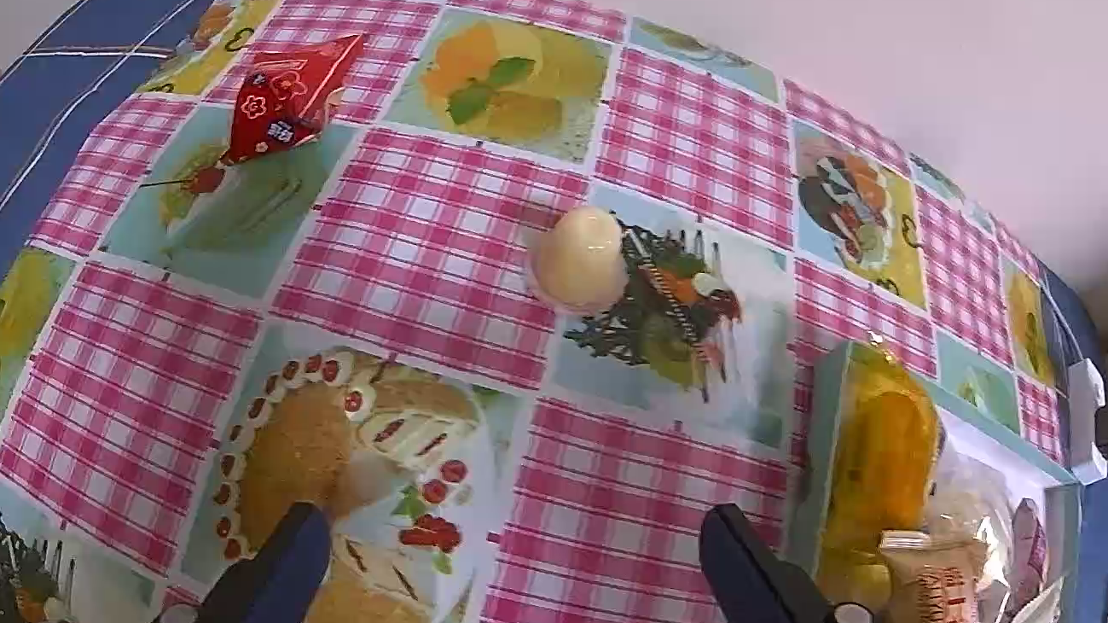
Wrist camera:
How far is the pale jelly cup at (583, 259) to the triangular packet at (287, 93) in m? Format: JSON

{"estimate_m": 0.152}

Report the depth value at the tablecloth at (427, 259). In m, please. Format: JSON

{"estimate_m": 0.228}

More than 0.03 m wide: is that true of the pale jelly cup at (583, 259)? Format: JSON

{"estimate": true}

